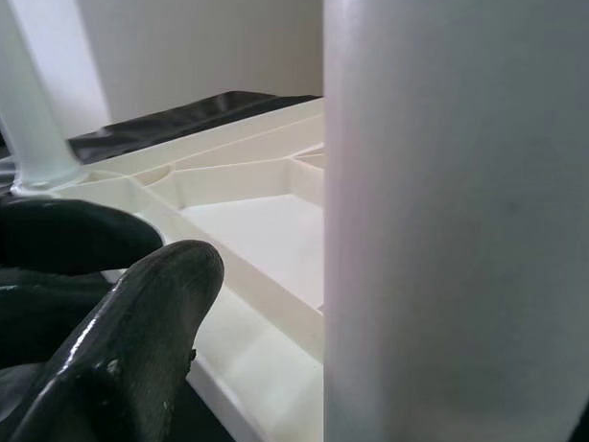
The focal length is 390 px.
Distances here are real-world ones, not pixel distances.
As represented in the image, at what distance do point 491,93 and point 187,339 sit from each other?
2.90 inches

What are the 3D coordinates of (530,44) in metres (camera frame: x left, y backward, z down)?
(-0.030, -0.049, -0.023)

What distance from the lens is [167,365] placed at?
0.07 m

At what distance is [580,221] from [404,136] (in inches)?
1.06

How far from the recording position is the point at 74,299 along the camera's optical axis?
0.09m

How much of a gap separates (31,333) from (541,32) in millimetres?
116

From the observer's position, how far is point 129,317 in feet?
0.21

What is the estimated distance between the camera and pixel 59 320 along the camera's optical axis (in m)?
0.09

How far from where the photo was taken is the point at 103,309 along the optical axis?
0.07 m

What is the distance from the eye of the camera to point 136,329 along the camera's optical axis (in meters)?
0.06

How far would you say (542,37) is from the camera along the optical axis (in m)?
0.05

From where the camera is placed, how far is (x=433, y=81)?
53mm

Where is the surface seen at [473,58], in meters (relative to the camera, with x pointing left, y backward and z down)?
(-0.025, -0.052, -0.022)

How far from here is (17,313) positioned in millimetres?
92

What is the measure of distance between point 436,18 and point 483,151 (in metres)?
0.02

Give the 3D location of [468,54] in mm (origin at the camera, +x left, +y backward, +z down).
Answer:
(-24, -52, -23)

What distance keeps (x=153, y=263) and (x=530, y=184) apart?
2.64 inches
